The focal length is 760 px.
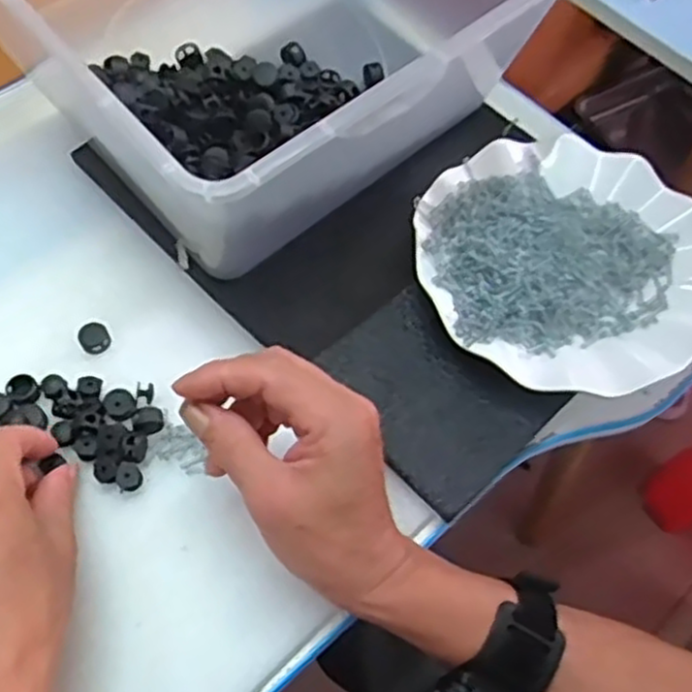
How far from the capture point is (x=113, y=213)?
498 millimetres

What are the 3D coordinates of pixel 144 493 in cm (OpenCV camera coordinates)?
(-10.9, 8.0, 41.3)

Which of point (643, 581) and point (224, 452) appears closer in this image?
point (224, 452)

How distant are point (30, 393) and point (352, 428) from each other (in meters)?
0.203

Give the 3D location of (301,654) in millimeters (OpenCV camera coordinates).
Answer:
(-22, 158, 385)

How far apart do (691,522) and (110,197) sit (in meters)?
0.998

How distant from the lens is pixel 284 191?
0.411m

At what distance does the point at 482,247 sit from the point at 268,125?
0.152 metres

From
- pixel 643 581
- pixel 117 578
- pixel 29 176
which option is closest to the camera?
pixel 117 578

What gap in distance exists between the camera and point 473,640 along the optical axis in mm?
350

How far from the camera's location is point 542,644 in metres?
0.350

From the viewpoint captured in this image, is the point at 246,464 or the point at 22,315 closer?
the point at 246,464

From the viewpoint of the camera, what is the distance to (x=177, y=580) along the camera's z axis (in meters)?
0.392

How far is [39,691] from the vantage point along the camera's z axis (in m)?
0.306

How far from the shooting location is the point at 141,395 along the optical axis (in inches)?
17.00

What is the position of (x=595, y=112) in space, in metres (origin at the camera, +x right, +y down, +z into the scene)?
(0.508, -0.474, 1.552)

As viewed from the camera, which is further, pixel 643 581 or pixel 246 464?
pixel 643 581

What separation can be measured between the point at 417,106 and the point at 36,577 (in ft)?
1.174

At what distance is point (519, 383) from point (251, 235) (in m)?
0.168

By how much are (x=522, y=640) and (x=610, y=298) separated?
0.216m

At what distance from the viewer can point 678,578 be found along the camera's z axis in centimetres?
113.6

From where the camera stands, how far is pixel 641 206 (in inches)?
19.45

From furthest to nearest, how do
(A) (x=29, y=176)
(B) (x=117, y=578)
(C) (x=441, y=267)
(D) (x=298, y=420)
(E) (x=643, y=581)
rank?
(E) (x=643, y=581)
(A) (x=29, y=176)
(C) (x=441, y=267)
(B) (x=117, y=578)
(D) (x=298, y=420)
